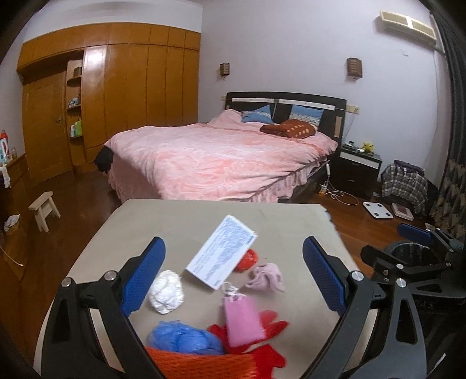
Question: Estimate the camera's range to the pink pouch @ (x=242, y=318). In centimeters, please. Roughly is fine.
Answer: 18 cm

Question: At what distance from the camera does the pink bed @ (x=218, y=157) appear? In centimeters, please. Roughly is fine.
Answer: 77 cm

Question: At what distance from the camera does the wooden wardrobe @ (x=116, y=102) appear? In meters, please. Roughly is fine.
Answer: 2.14 m

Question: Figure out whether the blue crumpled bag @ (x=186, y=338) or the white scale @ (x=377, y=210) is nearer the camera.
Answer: The blue crumpled bag

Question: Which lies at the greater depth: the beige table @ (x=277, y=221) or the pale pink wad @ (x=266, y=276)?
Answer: The beige table

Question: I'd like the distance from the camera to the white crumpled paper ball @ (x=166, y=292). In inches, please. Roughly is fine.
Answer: 8 in

